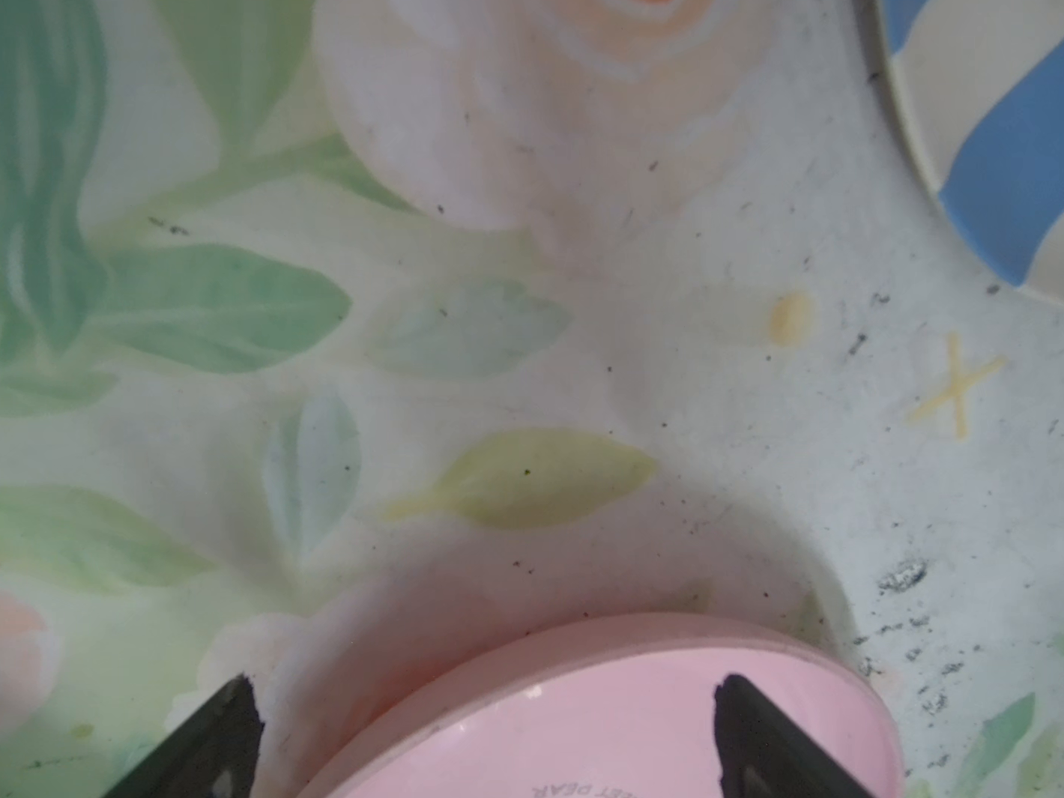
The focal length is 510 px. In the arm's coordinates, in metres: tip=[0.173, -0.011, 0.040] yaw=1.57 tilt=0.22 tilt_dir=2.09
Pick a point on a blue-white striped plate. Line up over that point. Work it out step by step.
Blue-white striped plate: pixel (1059, 90)
Where the gripper would land: (467, 594)
Offset right in the picture ≈ 0.136 m
Offset up in the picture ≈ 0.106 m
Picture right, in the arm's axes = (cos(yaw), sin(yaw)) = (cos(1.57), sin(1.57)) = (0.001, 1.000)
Picture up, in the arm's axes = (-sin(yaw), cos(yaw)) = (-1.000, 0.001)
Move = offset right × picture right + offset up × picture up = 0.136 × (0.001, 1.000) + 0.106 × (-1.000, 0.001) = (-0.106, 0.136) m
New position = tip + move = (0.173, -0.011) + (-0.106, 0.136) = (0.067, 0.125) m
Length of the move = √((-0.106)² + 0.136²) = 0.172 m
Already lined up (within 0.02 m)? 0.172 ≥ 0.02, so no
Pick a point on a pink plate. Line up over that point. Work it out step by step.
Pink plate: pixel (539, 773)
Where the gripper would land: (467, 594)
Offset right in the picture ≈ 0.020 m
Offset up in the picture ≈ -0.062 m
Picture right, in the arm's axes = (cos(yaw), sin(yaw)) = (cos(1.57), sin(1.57)) = (0.001, 1.000)
Picture up, in the arm's axes = (-sin(yaw), cos(yaw)) = (-1.000, 0.001)
Move = offset right × picture right + offset up × picture up = 0.020 × (0.001, 1.000) + (-0.062) × (-1.000, 0.001) = (0.062, 0.020) m
New position = tip + move = (0.173, -0.011) + (0.062, 0.020) = (0.235, 0.009) m
Length of the move = √(0.062² + 0.020²) = 0.065 m
Already lined up (within 0.02 m)? 0.065 ≥ 0.02, so no
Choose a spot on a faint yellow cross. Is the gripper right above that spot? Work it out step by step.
Faint yellow cross: pixel (954, 393)
Where the gripper would land: (467, 594)
Offset right in the picture ≈ 0.139 m
Offset up in the picture ≈ 0.039 m
Picture right, in the arm's axes = (cos(yaw), sin(yaw)) = (cos(1.57), sin(1.57)) = (0.001, 1.000)
Picture up, in the arm's axes = (-sin(yaw), cos(yaw)) = (-1.000, 0.001)
Move = offset right × picture right + offset up × picture up = 0.139 × (0.001, 1.000) + 0.039 × (-1.000, 0.001) = (-0.039, 0.139) m
New position = tip + move = (0.173, -0.011) + (-0.039, 0.139) = (0.134, 0.128) m
Length of the move = √((-0.039)² + 0.139²) = 0.144 m
Lined up (within 0.02 m)? 0.144 ≥ 0.02, so no
